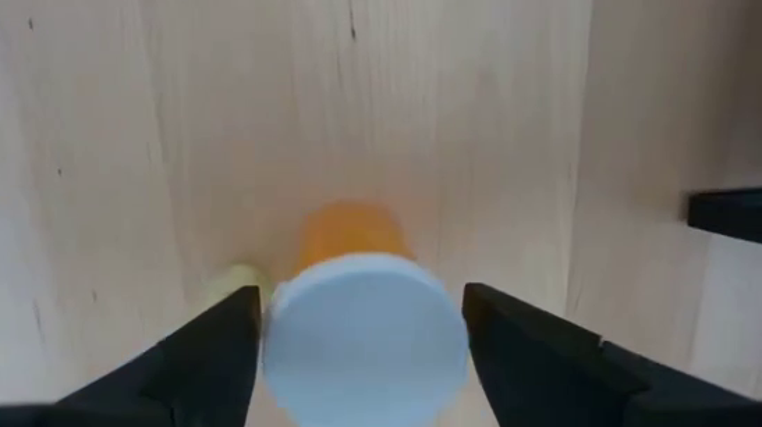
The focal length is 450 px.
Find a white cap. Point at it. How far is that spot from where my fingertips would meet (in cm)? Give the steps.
Where the fingertips would meet: at (364, 306), depth ≈ 10.9 cm
White cap: at (367, 347), depth ≈ 9.1 cm
Forward = object depth - fingertip depth = 9.1 - 10.9 = -1.8 cm
Right of the fingertips ≈ -0.1 cm
Down from the fingertips ≈ 0.5 cm
Straight-line distance = sqrt(forward^2 + right^2 + down^2) = sqrt((-1.8)^2 + (-0.1)^2 + 0.5^2) = 1.9 cm
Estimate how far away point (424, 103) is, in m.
0.143
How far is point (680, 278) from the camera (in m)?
0.155
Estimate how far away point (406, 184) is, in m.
0.150
